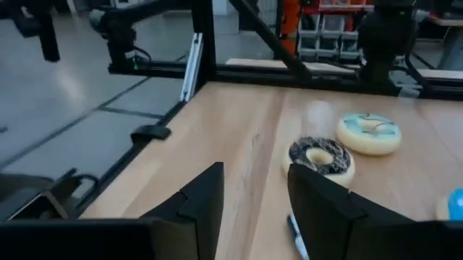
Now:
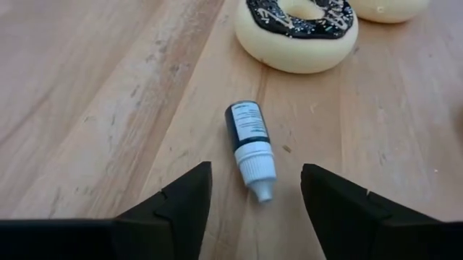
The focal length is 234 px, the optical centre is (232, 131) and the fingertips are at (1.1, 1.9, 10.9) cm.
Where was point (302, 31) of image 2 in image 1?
[321, 172]
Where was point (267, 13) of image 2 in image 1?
[301, 162]
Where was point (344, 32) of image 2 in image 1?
[346, 169]
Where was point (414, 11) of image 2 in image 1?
[391, 149]
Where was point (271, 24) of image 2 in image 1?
[304, 168]
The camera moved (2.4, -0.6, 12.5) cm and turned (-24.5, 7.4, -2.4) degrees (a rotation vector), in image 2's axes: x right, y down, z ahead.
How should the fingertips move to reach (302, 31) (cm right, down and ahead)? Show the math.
Match in image 1: (321, 172)
Lens distortion: small
With the camera's turn undone = (321, 172) rotated by (24.5, -7.4, 2.4) degrees = (289, 74)
Disparity in y = 74 − 31 = 43 px
Pixels from centre = 74 − 131 = -57 px
Depth = (focal length × move down − pixels from centre × move ahead) ÷ disparity = (234 × (-0.6) − (-57) × 12.5) ÷ 43 = (-140.4 − (-712.5)) ÷ 43 = 572.1 ÷ 43 = 13.3 cm
Right of the camera = (x − centre x) × depth ÷ focal length = (302 − 232) × 13.3 ÷ 234 = 4.0 cm
Down from the camera = (y − centre y) × depth ÷ focal length = (31 − 131) × 13.3 ÷ 234 = -5.7 cm
From the fingertips = (right, down, depth) − fingertips = (4.0, -5.7, 13.3) − (1.1, 1.9, 10.9) = (2.9, -7.6, 2.4) cm
If I closed now, would that point be between the fingertips? no
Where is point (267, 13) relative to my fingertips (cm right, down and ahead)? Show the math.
Match in image 1: (301, 162)
Lens distortion: small
With the camera's turn undone = (301, 162) rotated by (24.5, -7.4, 2.4) degrees = (271, 62)
Disparity in y = 62 − 13 = 49 px
Pixels from centre = 62 − 131 = -69 px
Depth = (focal length × move down − pixels from centre × move ahead) ÷ disparity = (234 × (-0.6) − (-69) × 12.5) ÷ 49 = (-140.4 − (-862.5)) ÷ 49 = 722.1 ÷ 49 = 14.7 cm
Right of the camera = (x − centre x) × depth ÷ focal length = (267 − 232) × 14.7 ÷ 234 = 2.2 cm
Down from the camera = (y − centre y) × depth ÷ focal length = (13 − 131) × 14.7 ÷ 234 = -7.4 cm
From the fingertips = (right, down, depth) − fingertips = (2.2, -7.4, 14.7) − (1.1, 1.9, 10.9) = (1.1, -9.3, 3.8) cm
If I closed now, would that point be between the fingertips? no
